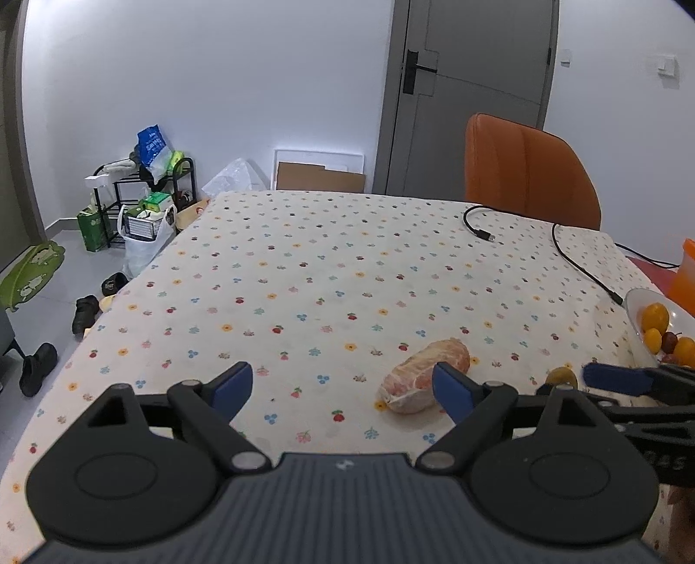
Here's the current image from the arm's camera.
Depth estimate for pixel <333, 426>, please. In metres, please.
I'd estimate 0.17 meters.
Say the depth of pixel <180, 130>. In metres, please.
Roughly 1.45 meters.
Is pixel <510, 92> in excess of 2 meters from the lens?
no
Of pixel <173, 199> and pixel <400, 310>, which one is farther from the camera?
I'd go with pixel <173, 199>.
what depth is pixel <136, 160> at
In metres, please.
1.40 meters.
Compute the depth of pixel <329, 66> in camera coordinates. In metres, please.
I'd say 1.28 meters.
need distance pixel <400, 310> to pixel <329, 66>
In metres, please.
It comes to 1.50 meters.
